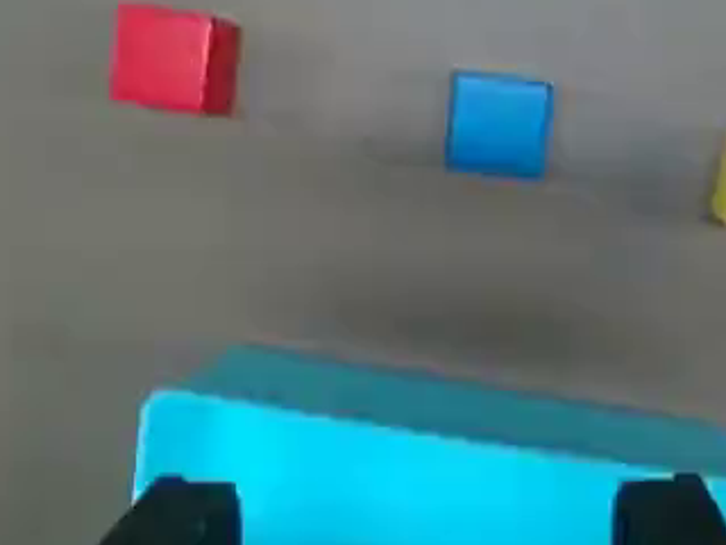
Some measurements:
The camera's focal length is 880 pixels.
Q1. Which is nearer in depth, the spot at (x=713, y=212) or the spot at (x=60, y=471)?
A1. The spot at (x=713, y=212)

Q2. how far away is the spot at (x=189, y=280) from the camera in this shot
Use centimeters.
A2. 52.2 centimetres

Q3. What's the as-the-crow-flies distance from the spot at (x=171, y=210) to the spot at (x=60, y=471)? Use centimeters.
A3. 17.4 centimetres

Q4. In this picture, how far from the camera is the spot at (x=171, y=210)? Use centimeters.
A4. 51.6 centimetres

